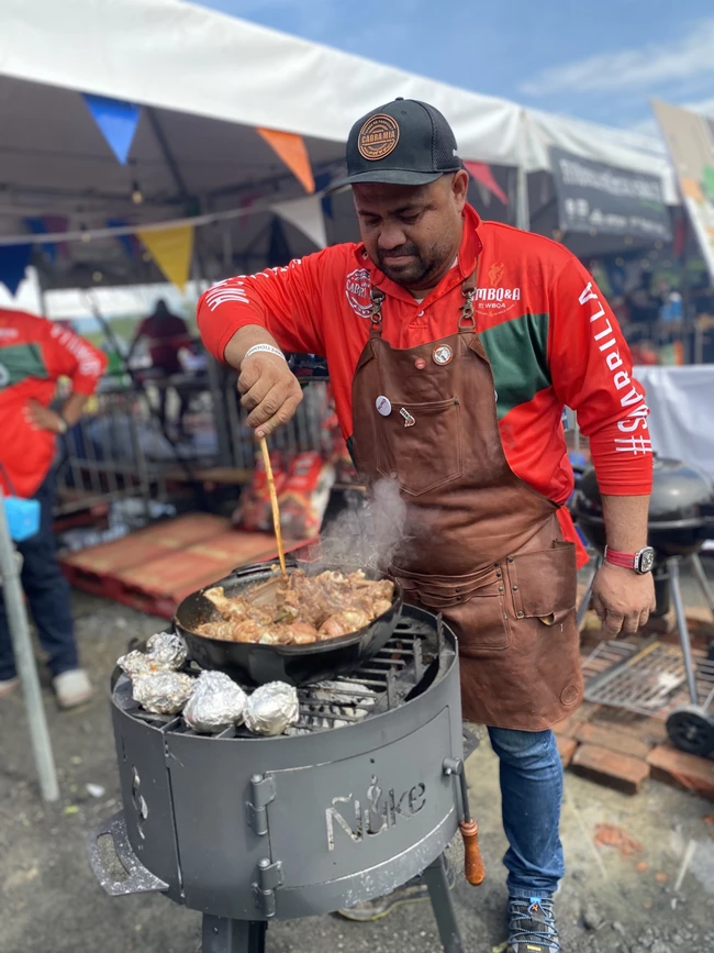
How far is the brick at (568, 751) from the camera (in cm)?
319.3
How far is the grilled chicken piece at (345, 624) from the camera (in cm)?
181.5
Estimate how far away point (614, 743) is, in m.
3.242
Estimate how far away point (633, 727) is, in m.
3.389
